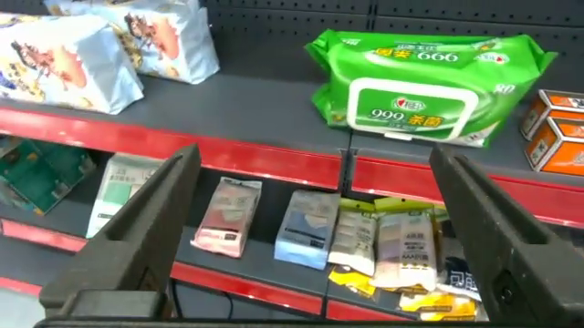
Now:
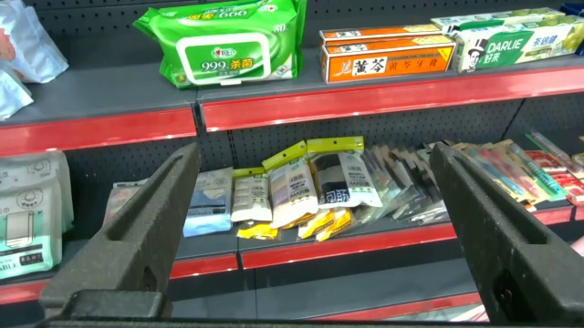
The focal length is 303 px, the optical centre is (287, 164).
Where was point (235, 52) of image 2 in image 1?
[424, 107]
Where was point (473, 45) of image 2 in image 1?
out of view
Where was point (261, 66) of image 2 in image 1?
[449, 128]
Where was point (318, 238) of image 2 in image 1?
[423, 317]
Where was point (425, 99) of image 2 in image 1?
out of view
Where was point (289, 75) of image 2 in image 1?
[479, 143]
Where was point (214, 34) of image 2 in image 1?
[406, 80]
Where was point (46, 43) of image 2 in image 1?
[206, 44]
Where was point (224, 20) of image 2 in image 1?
[426, 65]
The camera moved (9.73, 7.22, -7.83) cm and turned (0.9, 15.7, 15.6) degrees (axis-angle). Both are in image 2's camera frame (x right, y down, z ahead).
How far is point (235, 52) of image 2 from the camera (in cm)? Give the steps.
Match in image 1: (424, 107)
Lens distortion: small
Corrected for the turn = (424, 107) rotated by (-0.9, -15.7, -15.6) degrees = (316, 94)
Disparity in x = 316 - 235 = 81 px
Pixels from centre = 316 - 287 = 29 px
Depth = (focal length × move right - pixels from centre × move ahead) / disparity = (303 × 9.73 - 29 × (-7.83)) / 81 = (2948.19 - (-227.07)) / 81 = 3175.26 / 81 = 39.2 cm
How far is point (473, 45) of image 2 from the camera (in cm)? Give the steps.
Match in image 1: out of view, so can't triangulate
Depth ≈ 42.8 cm
